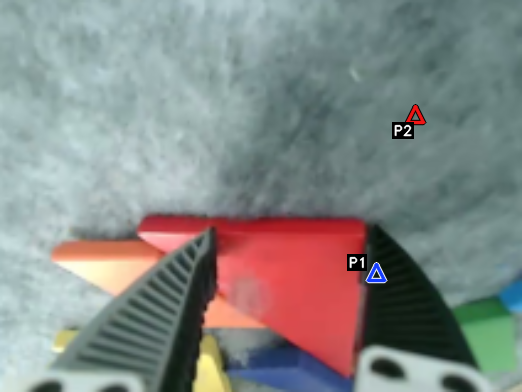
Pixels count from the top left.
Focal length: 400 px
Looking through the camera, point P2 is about 9.3 cm away.
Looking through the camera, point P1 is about 10.3 cm away.
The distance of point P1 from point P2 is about 4.0 cm.
